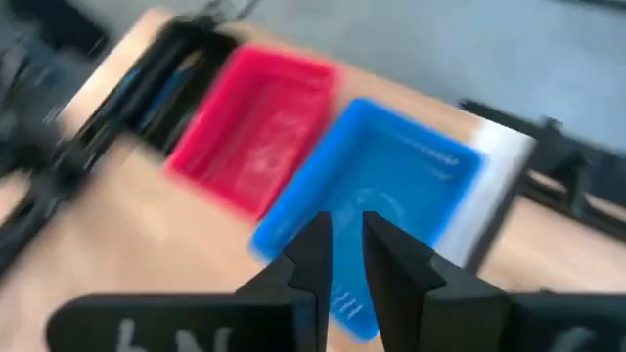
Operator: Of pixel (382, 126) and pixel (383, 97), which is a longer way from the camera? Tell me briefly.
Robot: pixel (383, 97)
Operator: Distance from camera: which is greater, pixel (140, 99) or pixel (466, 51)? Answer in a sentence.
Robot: Pixel (466, 51) is farther.
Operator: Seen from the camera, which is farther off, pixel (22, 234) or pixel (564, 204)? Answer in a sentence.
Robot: It would be pixel (22, 234).
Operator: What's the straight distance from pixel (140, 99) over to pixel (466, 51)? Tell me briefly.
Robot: 47.8 in
